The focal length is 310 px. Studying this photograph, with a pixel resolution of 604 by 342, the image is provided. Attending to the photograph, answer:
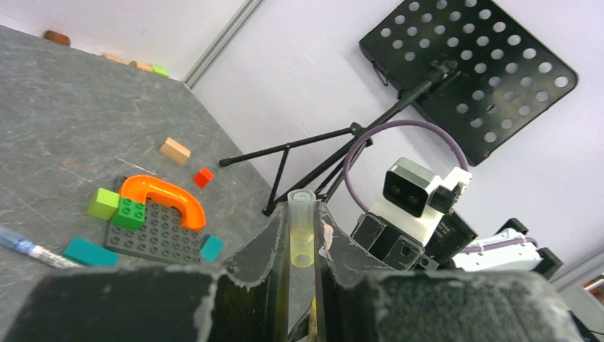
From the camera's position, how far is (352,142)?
2.185 ft

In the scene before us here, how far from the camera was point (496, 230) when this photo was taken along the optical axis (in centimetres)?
70.2

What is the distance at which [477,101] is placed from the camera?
0.669 meters

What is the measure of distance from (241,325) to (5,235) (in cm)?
36.2

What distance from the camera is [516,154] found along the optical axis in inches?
26.58

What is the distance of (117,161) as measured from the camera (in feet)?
1.536

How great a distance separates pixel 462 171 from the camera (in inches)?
10.78

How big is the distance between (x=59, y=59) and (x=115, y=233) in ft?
1.248

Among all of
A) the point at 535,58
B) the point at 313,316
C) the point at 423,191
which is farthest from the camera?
the point at 535,58

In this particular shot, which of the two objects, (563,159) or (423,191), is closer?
(423,191)

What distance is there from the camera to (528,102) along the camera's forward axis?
0.640 metres

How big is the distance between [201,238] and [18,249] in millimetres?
226

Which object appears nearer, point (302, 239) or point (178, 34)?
point (302, 239)

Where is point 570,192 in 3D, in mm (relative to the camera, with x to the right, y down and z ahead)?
(564, 43, 651)

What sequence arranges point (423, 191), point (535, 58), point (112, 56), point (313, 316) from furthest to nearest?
1. point (112, 56)
2. point (535, 58)
3. point (423, 191)
4. point (313, 316)

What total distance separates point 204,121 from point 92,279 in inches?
32.21

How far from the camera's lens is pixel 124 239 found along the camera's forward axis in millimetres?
371

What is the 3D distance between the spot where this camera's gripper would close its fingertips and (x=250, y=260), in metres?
0.069

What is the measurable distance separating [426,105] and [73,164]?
67.0cm

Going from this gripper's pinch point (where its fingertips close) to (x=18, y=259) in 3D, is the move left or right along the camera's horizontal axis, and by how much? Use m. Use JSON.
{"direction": "left", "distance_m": 0.266}

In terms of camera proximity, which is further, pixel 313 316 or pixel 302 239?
pixel 313 316

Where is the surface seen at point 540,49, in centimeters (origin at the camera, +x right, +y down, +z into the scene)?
(48.9, -25.6, 63.6)

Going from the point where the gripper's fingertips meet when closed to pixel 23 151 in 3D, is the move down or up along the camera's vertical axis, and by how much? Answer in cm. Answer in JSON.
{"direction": "up", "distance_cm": 4.3}

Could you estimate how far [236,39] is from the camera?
881mm

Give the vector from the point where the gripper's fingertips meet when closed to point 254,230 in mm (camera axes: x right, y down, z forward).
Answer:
(-103, 99, 468)

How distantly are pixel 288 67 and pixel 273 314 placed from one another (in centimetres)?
83.8

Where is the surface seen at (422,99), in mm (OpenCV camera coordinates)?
(266, -167, 705)
